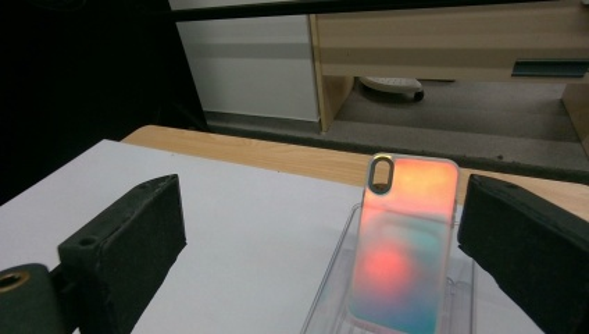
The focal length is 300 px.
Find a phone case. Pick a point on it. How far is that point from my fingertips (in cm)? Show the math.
Where the fingertips would meet: pixel (317, 183), depth ≈ 11.2 cm
Phone case: pixel (395, 295), depth ≈ 24.2 cm
Forward = object depth - fingertip depth = 24.2 - 11.2 = 13.0 cm
Right of the fingertips ≈ 7.3 cm
Down from the fingertips ≈ 9.8 cm
Straight-line distance = √(forward² + right² + down²) = √(13.0² + 7.3² + 9.8²) = 17.8 cm
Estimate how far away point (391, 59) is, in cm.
128.0
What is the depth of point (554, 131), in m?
1.398
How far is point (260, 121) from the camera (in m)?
1.807
